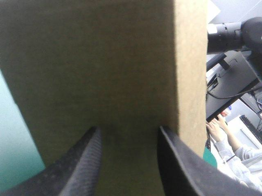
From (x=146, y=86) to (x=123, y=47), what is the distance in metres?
0.024

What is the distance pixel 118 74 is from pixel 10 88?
0.070m

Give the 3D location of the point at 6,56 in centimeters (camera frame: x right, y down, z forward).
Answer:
(-7.1, -1.8, 11.8)

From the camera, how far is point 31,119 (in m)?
0.134

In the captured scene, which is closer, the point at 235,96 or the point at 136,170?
the point at 136,170

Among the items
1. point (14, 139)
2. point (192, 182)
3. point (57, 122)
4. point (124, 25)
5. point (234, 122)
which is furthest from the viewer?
point (234, 122)

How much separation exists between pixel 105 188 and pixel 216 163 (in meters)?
0.716

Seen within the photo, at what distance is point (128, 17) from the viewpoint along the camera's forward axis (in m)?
0.094

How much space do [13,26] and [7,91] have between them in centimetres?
37.4

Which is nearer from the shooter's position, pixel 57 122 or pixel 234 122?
pixel 57 122

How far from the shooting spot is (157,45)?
3.84 inches

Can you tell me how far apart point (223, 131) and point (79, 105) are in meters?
1.151

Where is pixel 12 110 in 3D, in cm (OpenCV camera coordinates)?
(-23.1, 4.4, 40.5)

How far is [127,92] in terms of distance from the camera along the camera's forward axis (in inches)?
4.36

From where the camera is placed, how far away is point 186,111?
0.417 feet

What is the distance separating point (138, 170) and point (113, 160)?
18 mm

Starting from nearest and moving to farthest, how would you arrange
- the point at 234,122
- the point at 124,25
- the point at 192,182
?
the point at 192,182 < the point at 124,25 < the point at 234,122

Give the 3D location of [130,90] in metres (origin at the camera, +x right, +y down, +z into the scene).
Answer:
(0.001, 0.002, 0.110)

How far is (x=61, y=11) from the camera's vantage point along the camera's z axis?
0.100 m

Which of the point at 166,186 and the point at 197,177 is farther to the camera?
the point at 166,186

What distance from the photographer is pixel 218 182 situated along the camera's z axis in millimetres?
65

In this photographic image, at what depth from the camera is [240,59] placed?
872mm

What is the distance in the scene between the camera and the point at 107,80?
4.33 inches
